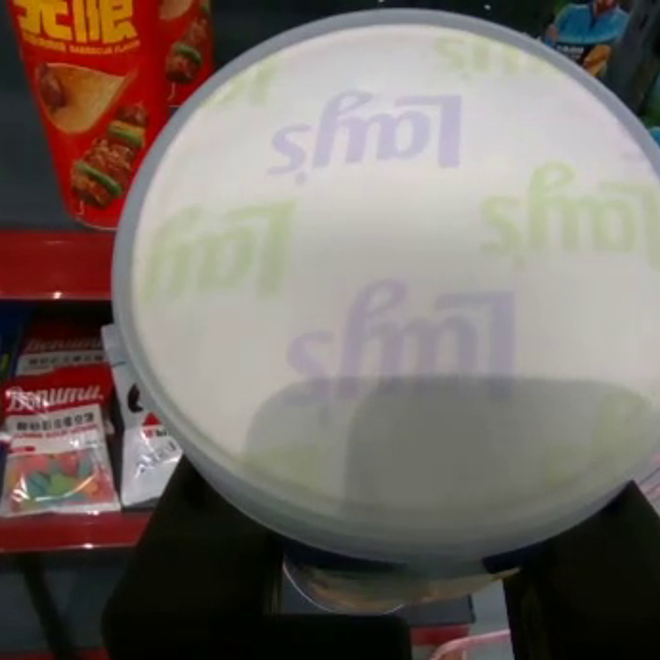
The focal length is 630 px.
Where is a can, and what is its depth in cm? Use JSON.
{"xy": [90, 39], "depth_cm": 27.2}
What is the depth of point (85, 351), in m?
0.769
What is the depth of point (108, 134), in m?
0.309
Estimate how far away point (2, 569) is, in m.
1.011
